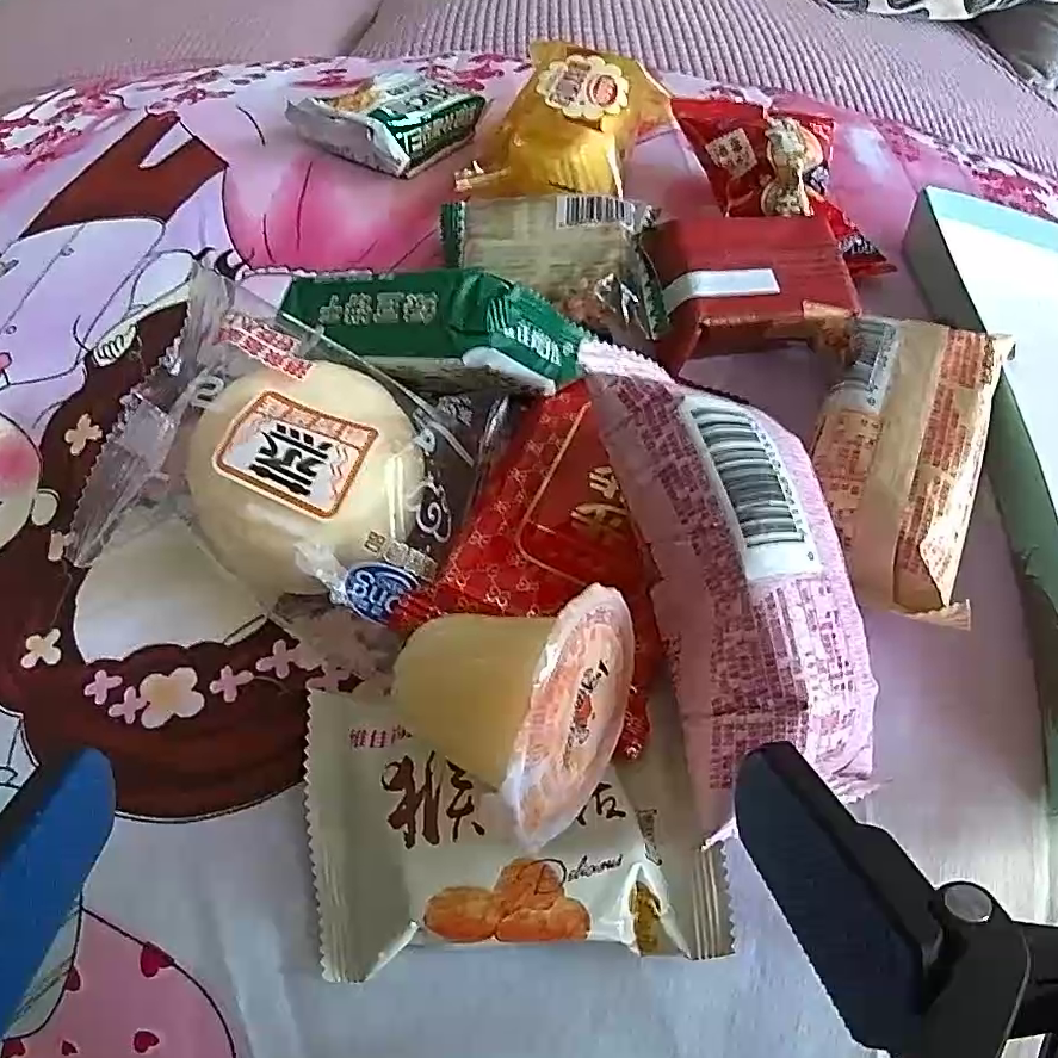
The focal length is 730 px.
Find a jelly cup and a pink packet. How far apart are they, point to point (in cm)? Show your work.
Jelly cup: at (527, 691), depth ≈ 11.3 cm
Pink packet: at (742, 554), depth ≈ 12.6 cm
Difference in the image plane ≈ 4.7 cm
Depth difference = 12.6 - 11.3 = 1.3 cm
Straight-line distance = sqrt(difference in the image plane^2 + depth difference^2) = sqrt(4.7^2 + 1.3^2) = 4.9 cm
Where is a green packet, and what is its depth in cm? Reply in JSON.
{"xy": [426, 321], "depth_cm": 17.1}
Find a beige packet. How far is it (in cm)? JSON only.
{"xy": [503, 864], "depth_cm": 13.3}
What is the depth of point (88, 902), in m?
0.147
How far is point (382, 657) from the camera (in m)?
0.179
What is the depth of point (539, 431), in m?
0.189
